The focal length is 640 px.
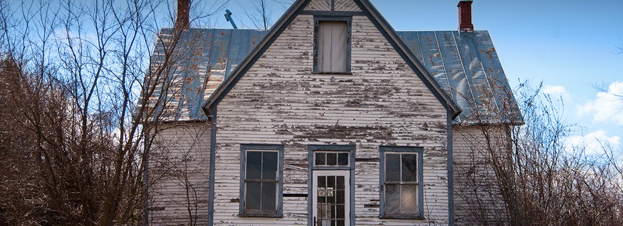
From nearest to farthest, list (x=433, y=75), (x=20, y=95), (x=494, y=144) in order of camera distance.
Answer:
1. (x=20, y=95)
2. (x=494, y=144)
3. (x=433, y=75)

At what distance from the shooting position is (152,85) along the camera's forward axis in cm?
1412

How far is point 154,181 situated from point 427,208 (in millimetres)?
6030

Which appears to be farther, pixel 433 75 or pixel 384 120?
pixel 433 75

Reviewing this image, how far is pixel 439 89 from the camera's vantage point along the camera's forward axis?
1455 cm

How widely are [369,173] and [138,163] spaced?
509 centimetres

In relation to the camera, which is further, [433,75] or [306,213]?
[433,75]

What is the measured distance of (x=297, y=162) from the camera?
570 inches

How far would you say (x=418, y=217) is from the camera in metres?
14.3

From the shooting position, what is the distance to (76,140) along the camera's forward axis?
13.1m

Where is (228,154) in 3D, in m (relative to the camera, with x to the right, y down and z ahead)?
(-1.87, 0.95, 14.41)

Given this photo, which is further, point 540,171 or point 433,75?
point 433,75

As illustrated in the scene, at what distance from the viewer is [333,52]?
595 inches

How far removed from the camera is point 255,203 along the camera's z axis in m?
14.3

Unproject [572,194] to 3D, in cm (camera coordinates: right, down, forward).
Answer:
(550, 173, 1345)

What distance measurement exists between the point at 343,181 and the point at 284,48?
3.38 metres

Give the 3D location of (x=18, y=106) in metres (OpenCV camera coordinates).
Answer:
(-5.81, -0.13, 12.62)

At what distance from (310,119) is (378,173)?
6.46ft

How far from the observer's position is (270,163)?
14.5 metres

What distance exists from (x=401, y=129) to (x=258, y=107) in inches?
131

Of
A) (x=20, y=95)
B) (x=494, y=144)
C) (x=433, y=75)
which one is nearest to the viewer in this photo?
(x=20, y=95)

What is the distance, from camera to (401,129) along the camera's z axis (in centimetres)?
1466

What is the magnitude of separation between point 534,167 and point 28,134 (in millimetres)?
10619
